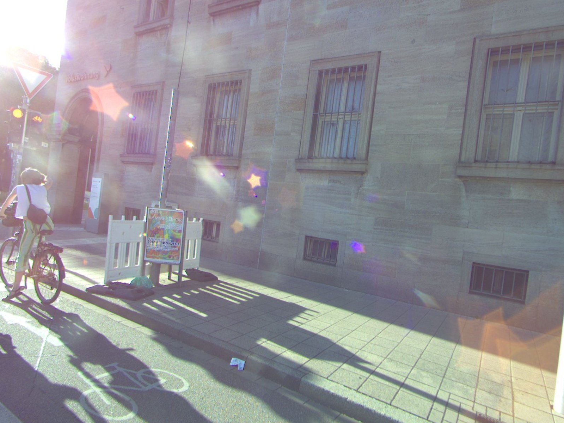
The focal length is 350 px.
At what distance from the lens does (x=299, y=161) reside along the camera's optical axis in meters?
7.84

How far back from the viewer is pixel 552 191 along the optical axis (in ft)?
17.9

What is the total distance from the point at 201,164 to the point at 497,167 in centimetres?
692

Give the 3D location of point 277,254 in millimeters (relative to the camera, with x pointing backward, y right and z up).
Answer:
(-8111, -98, -963)

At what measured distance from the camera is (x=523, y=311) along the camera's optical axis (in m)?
5.49

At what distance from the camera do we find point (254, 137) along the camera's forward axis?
8.75 m

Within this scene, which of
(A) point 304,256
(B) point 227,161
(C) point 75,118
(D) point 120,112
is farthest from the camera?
(C) point 75,118

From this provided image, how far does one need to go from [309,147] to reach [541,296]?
5027mm

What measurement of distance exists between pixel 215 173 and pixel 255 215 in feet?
5.66

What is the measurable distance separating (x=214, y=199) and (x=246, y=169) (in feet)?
3.99

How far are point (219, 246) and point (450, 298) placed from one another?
5.53m

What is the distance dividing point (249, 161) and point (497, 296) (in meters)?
5.97

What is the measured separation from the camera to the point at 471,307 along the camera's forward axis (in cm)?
588

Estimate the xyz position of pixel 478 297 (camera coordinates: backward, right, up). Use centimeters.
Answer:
(-584, 337, -142)

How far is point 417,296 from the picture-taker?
6377mm

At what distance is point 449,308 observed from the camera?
6064 mm

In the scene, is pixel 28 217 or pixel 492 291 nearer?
pixel 28 217

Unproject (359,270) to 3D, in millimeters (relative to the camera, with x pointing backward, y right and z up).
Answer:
(-7035, 1578, -1170)

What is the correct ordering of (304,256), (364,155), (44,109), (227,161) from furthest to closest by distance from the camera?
1. (44,109)
2. (227,161)
3. (304,256)
4. (364,155)

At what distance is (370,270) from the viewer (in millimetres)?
6924

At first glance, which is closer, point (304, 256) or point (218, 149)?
point (304, 256)

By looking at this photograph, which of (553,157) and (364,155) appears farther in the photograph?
(364,155)

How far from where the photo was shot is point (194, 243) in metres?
6.94
